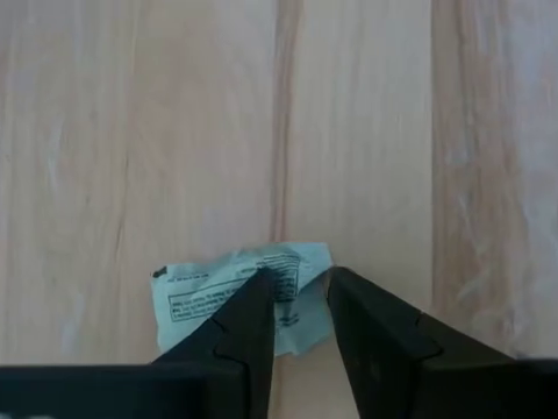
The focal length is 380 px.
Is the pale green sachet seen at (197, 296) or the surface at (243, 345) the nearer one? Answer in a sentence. It's the surface at (243, 345).
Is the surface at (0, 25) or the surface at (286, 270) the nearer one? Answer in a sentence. It's the surface at (286, 270).
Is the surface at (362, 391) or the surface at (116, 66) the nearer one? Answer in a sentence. It's the surface at (362, 391).
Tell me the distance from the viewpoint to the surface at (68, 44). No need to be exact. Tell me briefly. 11 centimeters from the camera.
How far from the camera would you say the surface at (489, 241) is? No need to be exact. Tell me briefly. 9 centimeters.
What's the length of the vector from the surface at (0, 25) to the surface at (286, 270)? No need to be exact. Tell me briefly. About 11 centimeters, straight-line.
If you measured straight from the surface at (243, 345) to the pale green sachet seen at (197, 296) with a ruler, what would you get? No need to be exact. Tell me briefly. Just about 3 centimeters.
